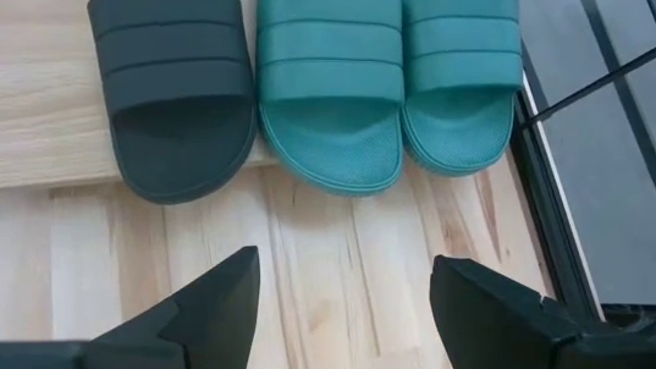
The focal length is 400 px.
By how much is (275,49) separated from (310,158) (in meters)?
0.074

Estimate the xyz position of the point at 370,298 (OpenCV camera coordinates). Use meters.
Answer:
(0.034, 0.092, 0.320)

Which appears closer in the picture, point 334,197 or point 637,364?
point 637,364

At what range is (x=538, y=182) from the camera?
374 millimetres

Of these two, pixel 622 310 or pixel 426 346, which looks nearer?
pixel 426 346

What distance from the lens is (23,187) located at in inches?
9.42

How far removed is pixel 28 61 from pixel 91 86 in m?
0.044

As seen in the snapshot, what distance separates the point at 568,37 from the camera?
1.703 meters

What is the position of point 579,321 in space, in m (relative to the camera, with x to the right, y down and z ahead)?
(0.042, 0.023, 0.068)

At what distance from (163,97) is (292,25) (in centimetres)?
9.3

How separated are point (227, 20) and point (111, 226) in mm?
169

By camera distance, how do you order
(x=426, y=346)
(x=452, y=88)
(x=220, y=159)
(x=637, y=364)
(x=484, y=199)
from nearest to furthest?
(x=637, y=364) → (x=220, y=159) → (x=452, y=88) → (x=426, y=346) → (x=484, y=199)

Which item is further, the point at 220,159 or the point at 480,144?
the point at 480,144

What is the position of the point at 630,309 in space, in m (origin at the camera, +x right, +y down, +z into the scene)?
(0.277, 0.115, 0.374)

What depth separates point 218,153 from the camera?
251 mm

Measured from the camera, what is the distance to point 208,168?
0.810 feet

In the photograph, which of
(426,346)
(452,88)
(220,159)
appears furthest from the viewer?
(426,346)

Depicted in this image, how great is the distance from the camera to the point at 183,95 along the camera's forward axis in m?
0.230

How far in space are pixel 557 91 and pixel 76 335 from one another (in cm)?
178.2

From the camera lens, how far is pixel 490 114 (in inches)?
12.34

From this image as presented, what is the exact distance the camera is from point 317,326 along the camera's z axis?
30.3 cm

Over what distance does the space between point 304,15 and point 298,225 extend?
15.6 centimetres

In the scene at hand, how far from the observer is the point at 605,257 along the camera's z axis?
143.3 centimetres
